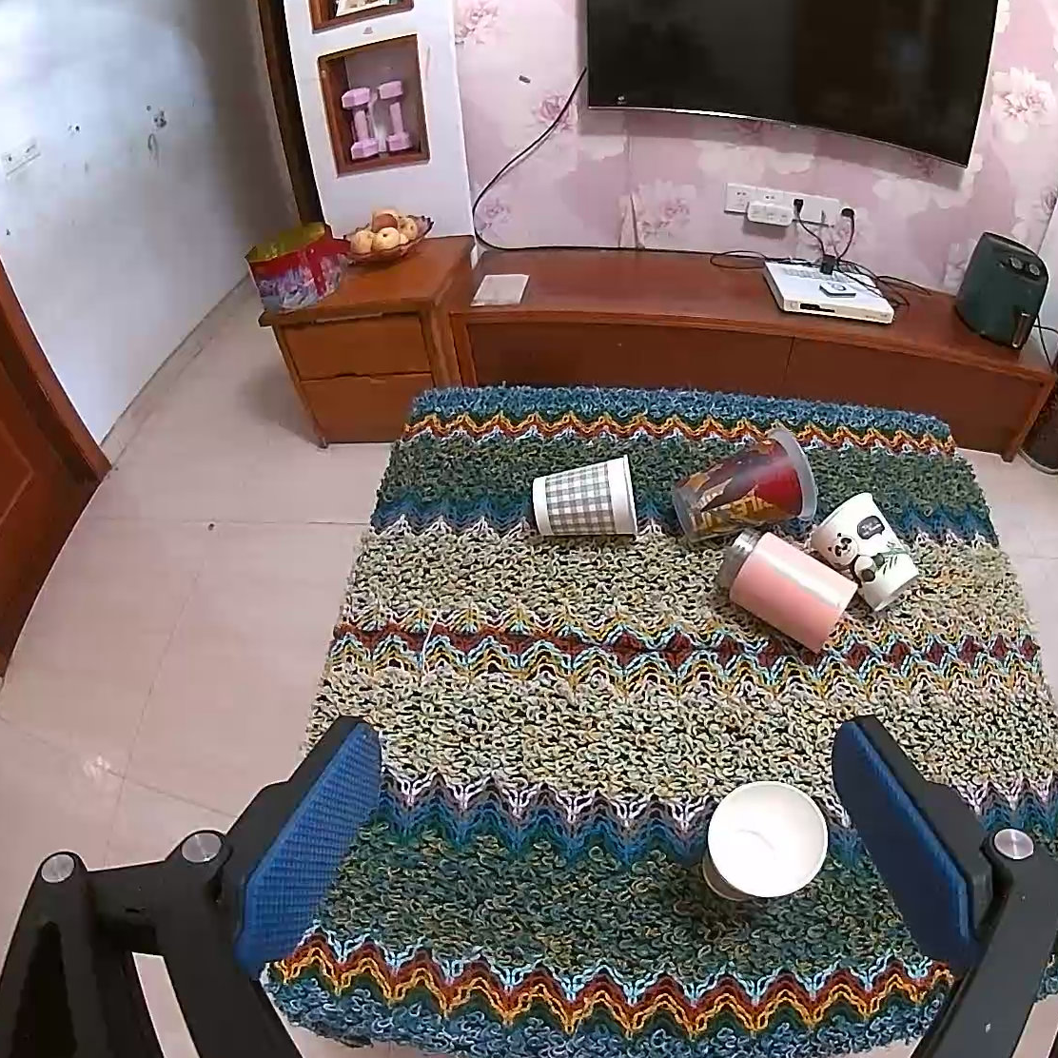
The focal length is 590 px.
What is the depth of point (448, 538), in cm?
53.4
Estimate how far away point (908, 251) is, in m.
1.437
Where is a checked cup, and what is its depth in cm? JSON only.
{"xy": [585, 497], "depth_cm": 49.0}
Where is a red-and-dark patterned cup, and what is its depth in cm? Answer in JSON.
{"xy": [744, 486], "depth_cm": 48.6}
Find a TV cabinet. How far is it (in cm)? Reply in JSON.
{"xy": [694, 323], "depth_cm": 132.4}
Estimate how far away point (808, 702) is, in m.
0.434
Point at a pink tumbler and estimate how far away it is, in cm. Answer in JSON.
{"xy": [790, 588], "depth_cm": 43.3}
